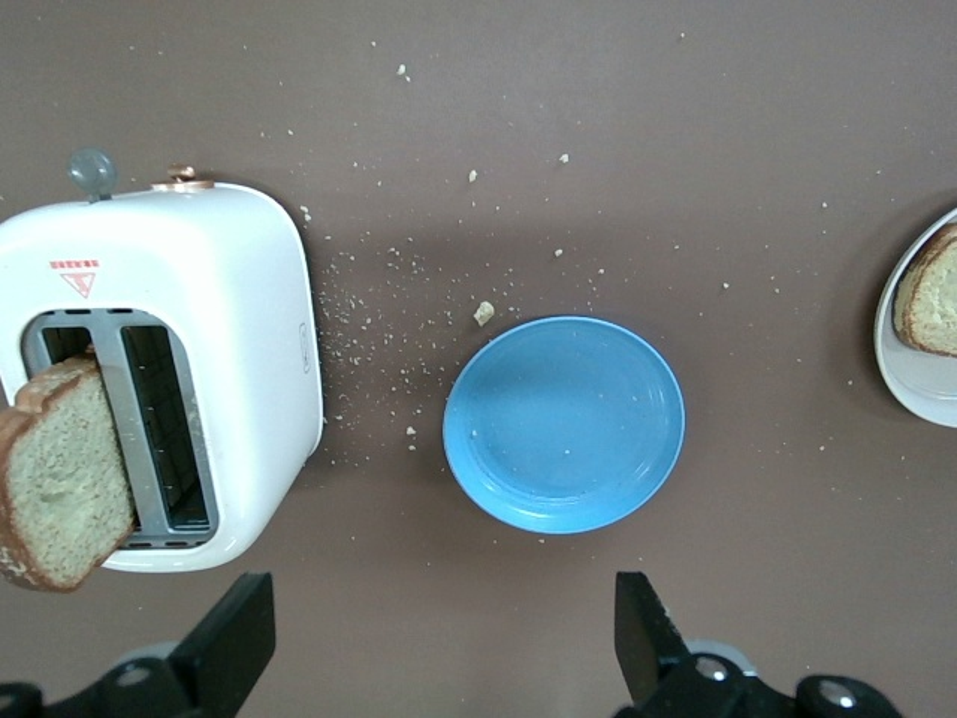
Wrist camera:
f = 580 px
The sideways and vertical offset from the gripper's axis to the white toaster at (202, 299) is 13.6cm left and 8.4cm up.
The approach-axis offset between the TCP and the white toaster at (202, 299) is 14.3cm.
